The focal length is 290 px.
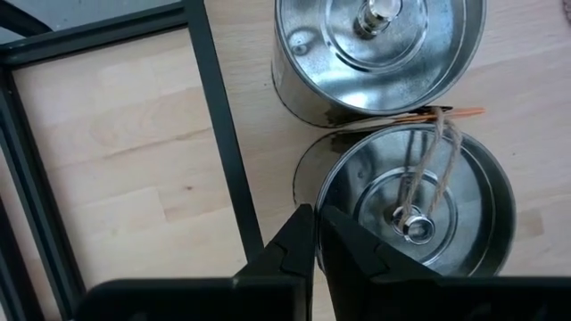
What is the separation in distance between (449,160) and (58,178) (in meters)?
0.39

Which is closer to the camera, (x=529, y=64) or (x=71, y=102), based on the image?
(x=529, y=64)

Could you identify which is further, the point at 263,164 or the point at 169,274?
the point at 169,274

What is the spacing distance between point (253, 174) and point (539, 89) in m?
0.20

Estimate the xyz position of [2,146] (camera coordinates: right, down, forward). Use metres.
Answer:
(-0.302, -0.018, 0.303)

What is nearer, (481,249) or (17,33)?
(481,249)

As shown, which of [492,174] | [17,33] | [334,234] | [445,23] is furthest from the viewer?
[17,33]

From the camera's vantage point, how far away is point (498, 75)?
0.19m

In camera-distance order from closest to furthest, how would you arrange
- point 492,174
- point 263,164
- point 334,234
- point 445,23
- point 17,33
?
point 334,234
point 445,23
point 492,174
point 263,164
point 17,33

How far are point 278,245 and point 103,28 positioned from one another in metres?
0.35

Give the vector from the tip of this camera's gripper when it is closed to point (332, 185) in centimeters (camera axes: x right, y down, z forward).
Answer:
(0.7, -1.1, 0.5)

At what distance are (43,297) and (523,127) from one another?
1.608 ft

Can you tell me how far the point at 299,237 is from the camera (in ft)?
0.25

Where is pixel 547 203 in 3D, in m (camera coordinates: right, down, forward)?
(0.185, 0.029, 0.204)

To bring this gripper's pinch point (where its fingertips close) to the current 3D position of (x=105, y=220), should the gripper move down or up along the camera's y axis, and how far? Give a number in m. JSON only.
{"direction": "down", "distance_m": 0.047}

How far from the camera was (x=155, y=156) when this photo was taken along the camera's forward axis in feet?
1.07

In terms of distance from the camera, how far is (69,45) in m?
0.31

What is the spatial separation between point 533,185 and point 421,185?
142mm

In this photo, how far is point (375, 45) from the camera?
0.345 ft

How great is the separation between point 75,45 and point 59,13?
40 millimetres

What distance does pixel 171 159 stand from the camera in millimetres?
329

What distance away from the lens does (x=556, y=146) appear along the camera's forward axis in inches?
7.87

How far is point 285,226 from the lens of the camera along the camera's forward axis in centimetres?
8.5

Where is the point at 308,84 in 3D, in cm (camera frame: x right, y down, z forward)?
(0.7, -2.8, 10.4)

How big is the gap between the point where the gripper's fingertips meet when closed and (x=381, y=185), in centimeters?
3.2

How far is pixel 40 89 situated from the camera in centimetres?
31.6

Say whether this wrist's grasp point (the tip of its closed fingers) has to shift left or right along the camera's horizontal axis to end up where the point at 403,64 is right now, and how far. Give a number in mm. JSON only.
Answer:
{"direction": "right", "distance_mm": 33}
